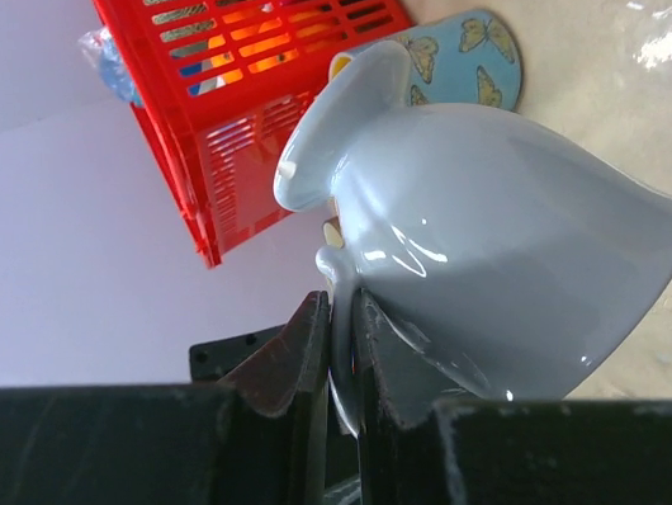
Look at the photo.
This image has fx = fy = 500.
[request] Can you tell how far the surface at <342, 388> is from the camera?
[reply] 0.119 m
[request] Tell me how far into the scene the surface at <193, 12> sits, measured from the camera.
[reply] 0.377 m
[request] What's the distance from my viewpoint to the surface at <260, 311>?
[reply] 0.888 m
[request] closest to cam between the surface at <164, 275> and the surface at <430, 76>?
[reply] the surface at <430, 76>
